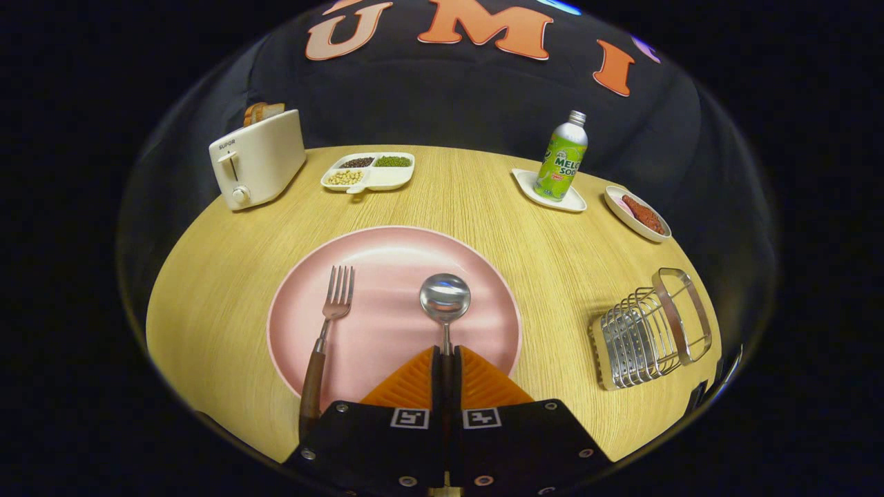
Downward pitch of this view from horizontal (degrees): 47
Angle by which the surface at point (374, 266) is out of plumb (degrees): 85
